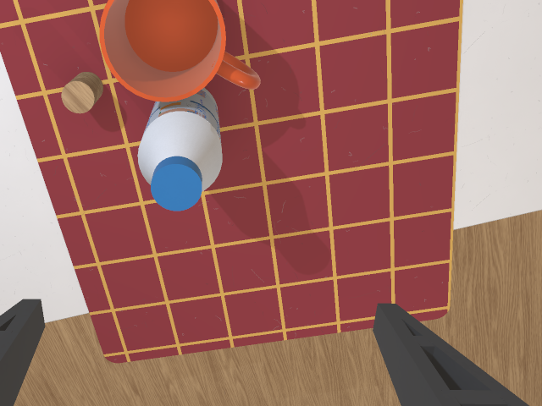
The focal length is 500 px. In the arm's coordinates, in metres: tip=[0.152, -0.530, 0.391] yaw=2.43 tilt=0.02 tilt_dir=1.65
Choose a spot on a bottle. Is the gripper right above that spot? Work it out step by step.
Bottle: at (181, 150)
Spot straight below the gripper: (205, 68)
Offset right in the image ≈ -0.015 m
Offset up in the image ≈ -0.024 m
Image right, in the arm's axes = (cos(yaw), sin(yaw)) = (cos(2.43), sin(2.43)) = (-0.757, 0.653)
Image up, in the arm's axes = (-sin(yaw), cos(yaw)) = (-0.653, -0.757)
Move = offset right × image right + offset up × image up = -0.015 × (-0.757, 0.653) + (-0.024) × (-0.653, -0.757) = (0.027, 0.008) m
Goal = tip + move = (0.152, -0.530) + (0.027, 0.008) = (0.179, -0.522) m
Length of the move = √(0.027² + 0.008²) = 0.028 m
Lined up (within 0.02 m)? 0.028 ≥ 0.02, so no
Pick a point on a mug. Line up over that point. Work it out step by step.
Mug: at (168, 47)
Spot straight below the gripper: (205, 68)
Offset right in the image ≈ -0.030 m
Offset up in the image ≈ 0.016 m
Image right, in the arm's axes = (cos(yaw), sin(yaw)) = (cos(2.43), sin(2.43)) = (-0.757, 0.653)
Image up, in the arm's axes = (-sin(yaw), cos(yaw)) = (-0.653, -0.757)
Move = offset right × image right + offset up × image up = -0.030 × (-0.757, 0.653) + 0.016 × (-0.653, -0.757) = (0.012, -0.032) m
Goal = tip + move = (0.152, -0.530) + (0.012, -0.032) = (0.164, -0.562) m
Length of the move = √(0.012² + (-0.032)²) = 0.034 m
Lined up to begin with (within 0.02 m)? 0.034 ≥ 0.02, so no
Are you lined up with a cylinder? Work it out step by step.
Cylinder: at (82, 92)
Spot straight below the gripper: (205, 68)
Offset right in the image ≈ -0.096 m
Offset up in the image ≈ -0.013 m
Image right, in the arm's axes = (cos(yaw), sin(yaw)) = (cos(2.43), sin(2.43)) = (-0.757, 0.653)
Image up, in the arm's axes = (-sin(yaw), cos(yaw)) = (-0.653, -0.757)
Move = offset right × image right + offset up × image up = -0.096 × (-0.757, 0.653) + (-0.013) × (-0.653, -0.757) = (0.081, -0.053) m
Goal = tip + move = (0.152, -0.530) + (0.081, -0.053) = (0.233, -0.583) m
Length of the move = √(0.081² + (-0.053)²) = 0.097 m
Lined up (within 0.02 m)? 0.097 ≥ 0.02, so no
